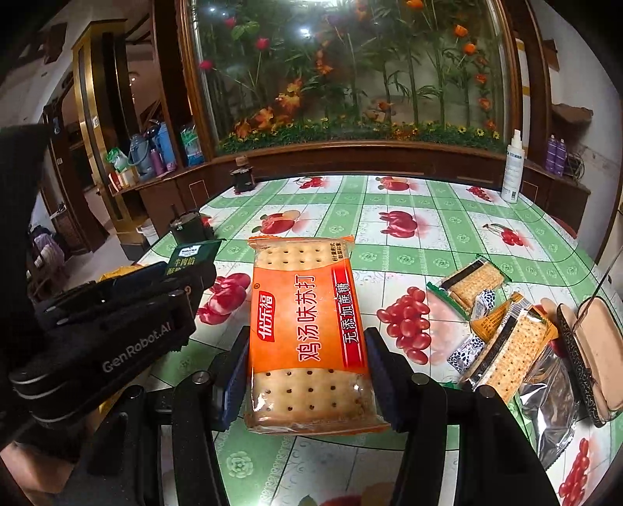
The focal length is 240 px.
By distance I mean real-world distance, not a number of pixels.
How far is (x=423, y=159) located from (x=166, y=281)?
4.104 ft

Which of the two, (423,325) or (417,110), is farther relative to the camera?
(417,110)

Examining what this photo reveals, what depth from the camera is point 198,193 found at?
136.2 centimetres

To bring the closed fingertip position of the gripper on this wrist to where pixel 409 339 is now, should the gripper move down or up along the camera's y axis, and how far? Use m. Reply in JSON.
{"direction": "down", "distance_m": 0.028}

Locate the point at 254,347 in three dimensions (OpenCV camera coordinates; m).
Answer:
(-0.024, 0.035, 0.101)

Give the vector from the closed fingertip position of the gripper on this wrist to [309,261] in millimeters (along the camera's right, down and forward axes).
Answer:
(0, -40, 5)

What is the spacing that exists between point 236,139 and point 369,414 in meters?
1.478

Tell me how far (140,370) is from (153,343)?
0.037 ft

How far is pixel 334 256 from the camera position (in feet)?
0.446

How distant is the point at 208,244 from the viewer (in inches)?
6.64

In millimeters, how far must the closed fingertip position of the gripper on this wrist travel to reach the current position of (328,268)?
38

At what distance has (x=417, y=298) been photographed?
234 millimetres

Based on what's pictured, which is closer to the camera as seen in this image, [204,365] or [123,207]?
[204,365]

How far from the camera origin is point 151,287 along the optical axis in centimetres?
9.6

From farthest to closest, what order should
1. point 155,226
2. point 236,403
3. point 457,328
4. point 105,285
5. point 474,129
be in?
point 155,226
point 474,129
point 457,328
point 105,285
point 236,403

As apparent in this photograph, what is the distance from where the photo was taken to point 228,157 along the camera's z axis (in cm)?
123.3

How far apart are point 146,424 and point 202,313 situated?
0.731ft

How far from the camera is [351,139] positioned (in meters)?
1.101

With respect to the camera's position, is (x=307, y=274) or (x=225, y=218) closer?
(x=307, y=274)

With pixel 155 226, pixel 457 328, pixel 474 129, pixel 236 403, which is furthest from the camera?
pixel 155 226

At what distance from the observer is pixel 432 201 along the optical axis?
0.412m

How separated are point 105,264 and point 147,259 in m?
2.659

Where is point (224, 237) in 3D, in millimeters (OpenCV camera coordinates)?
(-145, -56, 401)

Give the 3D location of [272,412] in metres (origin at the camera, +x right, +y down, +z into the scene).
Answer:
(-0.014, 0.059, 0.085)

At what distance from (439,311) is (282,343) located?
0.184 meters

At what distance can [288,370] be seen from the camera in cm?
9.6

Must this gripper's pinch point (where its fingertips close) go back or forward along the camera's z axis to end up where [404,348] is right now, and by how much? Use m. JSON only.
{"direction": "forward", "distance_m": 0.061}
